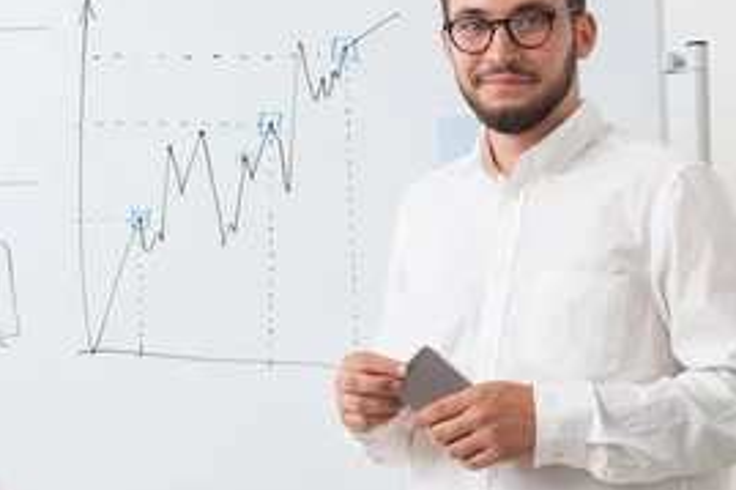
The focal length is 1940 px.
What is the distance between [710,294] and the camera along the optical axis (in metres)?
2.37

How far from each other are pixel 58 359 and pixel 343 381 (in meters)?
0.71

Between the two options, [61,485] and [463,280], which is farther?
[61,485]

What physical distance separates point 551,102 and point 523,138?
2.4 inches

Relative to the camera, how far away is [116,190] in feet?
9.73

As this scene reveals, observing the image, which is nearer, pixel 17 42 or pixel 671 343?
pixel 671 343

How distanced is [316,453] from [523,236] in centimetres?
62

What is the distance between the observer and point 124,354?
295 cm

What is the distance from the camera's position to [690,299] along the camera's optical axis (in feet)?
7.79

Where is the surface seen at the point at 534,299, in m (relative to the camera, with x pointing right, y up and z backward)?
(0.21, -0.07, -2.42)

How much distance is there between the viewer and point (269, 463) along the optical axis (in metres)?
2.91

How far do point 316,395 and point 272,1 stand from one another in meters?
0.61

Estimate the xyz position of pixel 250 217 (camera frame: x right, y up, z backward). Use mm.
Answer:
(-179, 42, -2950)

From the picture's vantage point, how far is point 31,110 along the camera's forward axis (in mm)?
2976

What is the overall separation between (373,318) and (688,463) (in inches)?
28.8

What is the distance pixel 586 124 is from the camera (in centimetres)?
251

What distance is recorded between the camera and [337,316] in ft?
9.62

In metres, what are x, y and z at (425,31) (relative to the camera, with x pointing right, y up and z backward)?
(0.09, 0.33, -2.95)

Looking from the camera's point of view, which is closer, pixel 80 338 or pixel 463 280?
pixel 463 280

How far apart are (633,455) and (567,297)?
23 cm

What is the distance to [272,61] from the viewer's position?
2968 millimetres
